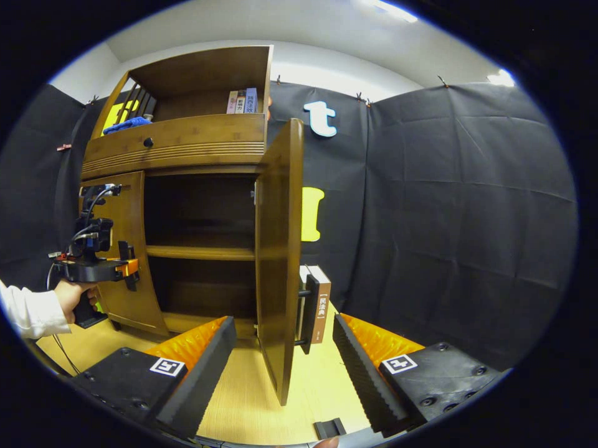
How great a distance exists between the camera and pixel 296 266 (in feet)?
0.56

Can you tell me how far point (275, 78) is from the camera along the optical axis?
0.99 metres

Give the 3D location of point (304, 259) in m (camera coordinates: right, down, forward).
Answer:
(0.037, 0.242, 1.176)

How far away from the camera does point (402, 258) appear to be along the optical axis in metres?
0.94

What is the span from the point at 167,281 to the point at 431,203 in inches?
51.56

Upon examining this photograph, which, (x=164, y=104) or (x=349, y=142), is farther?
(x=349, y=142)

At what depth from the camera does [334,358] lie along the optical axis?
0.50 metres

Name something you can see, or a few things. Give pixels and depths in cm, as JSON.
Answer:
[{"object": "cabinet", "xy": [174, 155], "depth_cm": 37.6}]

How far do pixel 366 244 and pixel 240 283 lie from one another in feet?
2.56

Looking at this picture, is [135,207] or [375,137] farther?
[375,137]

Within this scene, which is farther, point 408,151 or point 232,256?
point 408,151

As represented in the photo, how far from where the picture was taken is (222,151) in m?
0.40

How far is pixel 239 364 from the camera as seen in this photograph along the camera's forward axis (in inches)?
17.35

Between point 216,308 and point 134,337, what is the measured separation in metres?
0.38

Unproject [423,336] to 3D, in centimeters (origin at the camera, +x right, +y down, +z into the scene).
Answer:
(64.2, 62.1, 70.1)

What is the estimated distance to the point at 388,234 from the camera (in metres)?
1.04

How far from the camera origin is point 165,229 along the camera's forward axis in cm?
71.3

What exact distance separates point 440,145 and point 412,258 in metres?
0.66
